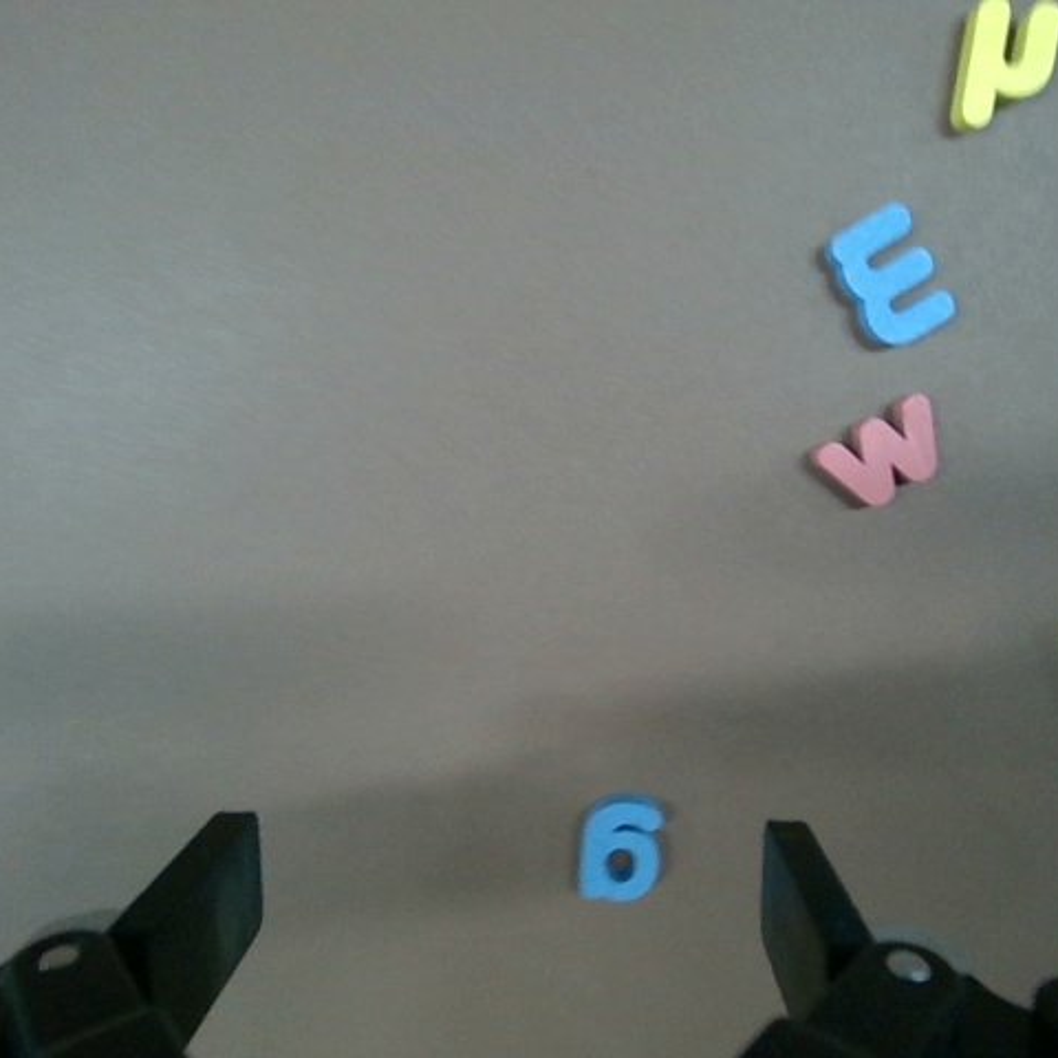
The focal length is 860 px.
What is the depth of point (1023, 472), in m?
0.26
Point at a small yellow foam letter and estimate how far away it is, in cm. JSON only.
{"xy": [988, 78], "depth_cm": 23.5}
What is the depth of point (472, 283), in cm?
24.8
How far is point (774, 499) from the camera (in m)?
0.26
